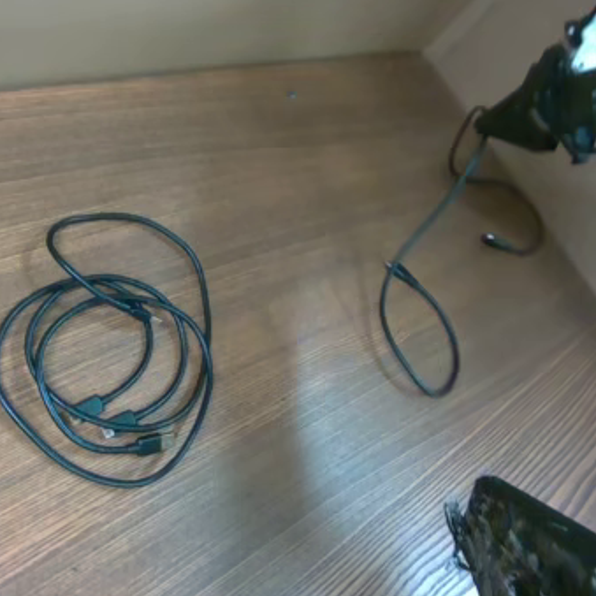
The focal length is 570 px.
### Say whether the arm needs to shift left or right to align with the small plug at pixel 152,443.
Left

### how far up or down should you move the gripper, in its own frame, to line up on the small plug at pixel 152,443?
Down by 0.223 m

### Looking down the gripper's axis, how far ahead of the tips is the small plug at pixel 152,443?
0.274 m

